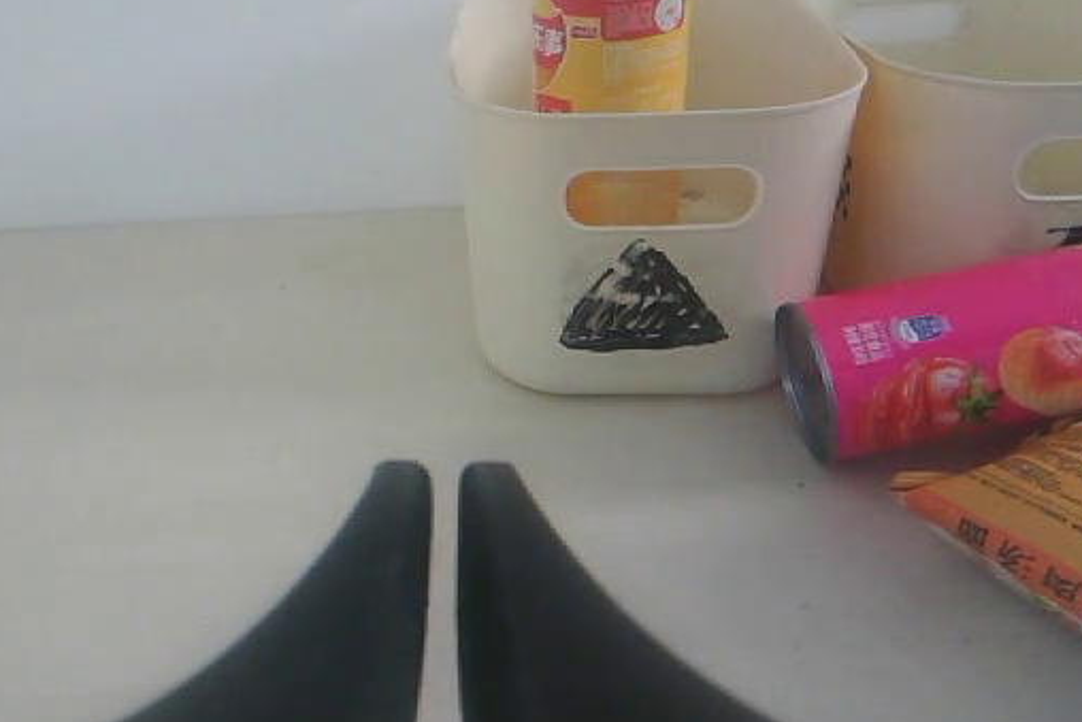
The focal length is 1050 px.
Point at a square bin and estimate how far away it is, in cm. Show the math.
Location: (646, 297)
Edges: (466, 197), (838, 177)
Size in pixels = √((838 - 466)² + (197 - 177)²) = 373 px
True size ≈ 15.7 cm
Distance from the camera = focal length × true size / size in pixels = 1050 × 15.7 / 373 = 44.2 cm
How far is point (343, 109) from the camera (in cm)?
66.0
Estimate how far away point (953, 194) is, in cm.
45.0
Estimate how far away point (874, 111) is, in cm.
46.6
